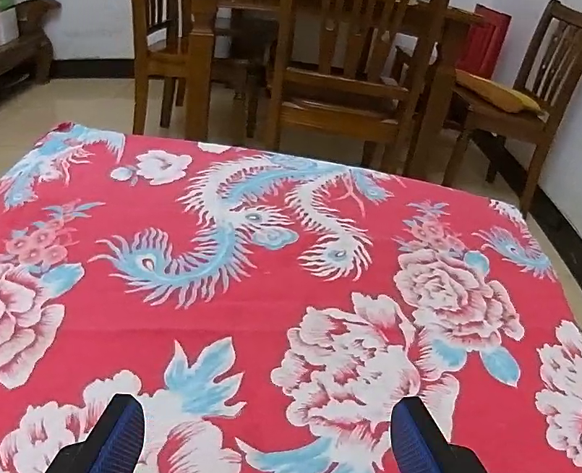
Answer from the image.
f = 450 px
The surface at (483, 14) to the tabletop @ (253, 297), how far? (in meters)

Just about 2.28 metres.

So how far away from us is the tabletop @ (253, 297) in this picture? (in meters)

The depth is 0.31 metres.

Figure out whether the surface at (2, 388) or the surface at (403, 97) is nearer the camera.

I'd say the surface at (2, 388).

